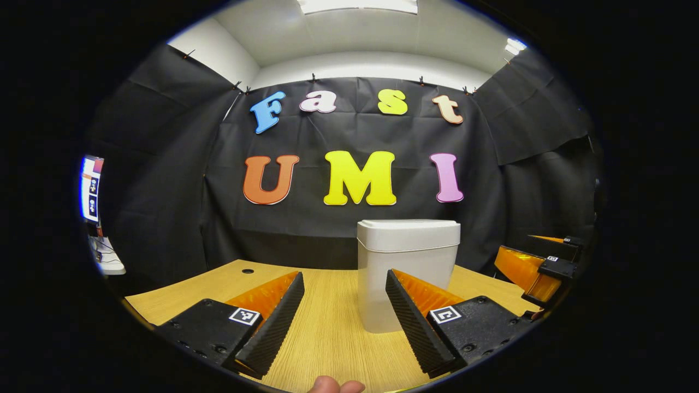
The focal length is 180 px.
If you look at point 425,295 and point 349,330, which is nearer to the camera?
point 425,295

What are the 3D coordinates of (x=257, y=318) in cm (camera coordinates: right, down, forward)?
(-5.1, 7.7, 6.6)

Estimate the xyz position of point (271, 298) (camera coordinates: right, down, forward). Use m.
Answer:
(-0.056, 0.084, 0.100)

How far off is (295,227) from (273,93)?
95.8cm

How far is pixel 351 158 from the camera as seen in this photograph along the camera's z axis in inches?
31.61

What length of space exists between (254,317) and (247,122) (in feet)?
3.65

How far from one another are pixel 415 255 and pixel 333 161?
654mm

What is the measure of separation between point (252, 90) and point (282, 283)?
1.33m

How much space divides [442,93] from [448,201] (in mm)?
852

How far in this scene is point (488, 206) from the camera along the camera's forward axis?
0.71 meters

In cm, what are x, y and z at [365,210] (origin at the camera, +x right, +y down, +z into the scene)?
(7.8, 5.9, 77.5)

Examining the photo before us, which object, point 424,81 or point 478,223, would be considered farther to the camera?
point 424,81

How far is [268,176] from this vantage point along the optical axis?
79.1cm

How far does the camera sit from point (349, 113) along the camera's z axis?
0.84 m

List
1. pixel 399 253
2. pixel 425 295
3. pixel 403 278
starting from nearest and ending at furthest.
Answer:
pixel 425 295 → pixel 403 278 → pixel 399 253

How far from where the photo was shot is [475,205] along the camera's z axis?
74.9cm

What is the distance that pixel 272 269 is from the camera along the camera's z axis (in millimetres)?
626

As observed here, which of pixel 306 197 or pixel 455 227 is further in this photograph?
pixel 306 197

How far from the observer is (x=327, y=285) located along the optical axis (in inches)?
21.04

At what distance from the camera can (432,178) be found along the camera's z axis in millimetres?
777

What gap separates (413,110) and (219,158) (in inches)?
44.52

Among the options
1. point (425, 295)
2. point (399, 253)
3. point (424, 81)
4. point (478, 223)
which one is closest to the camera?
point (425, 295)

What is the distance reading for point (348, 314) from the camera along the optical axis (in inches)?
13.68
